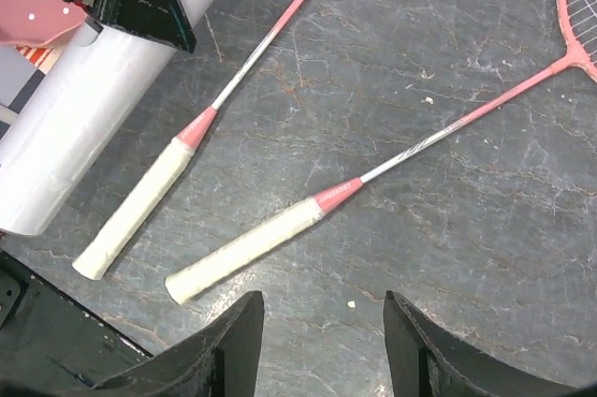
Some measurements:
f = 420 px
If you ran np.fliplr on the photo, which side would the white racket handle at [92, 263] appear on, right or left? Right
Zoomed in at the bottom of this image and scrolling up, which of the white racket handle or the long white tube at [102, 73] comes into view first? The white racket handle
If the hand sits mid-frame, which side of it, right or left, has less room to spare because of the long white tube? Left
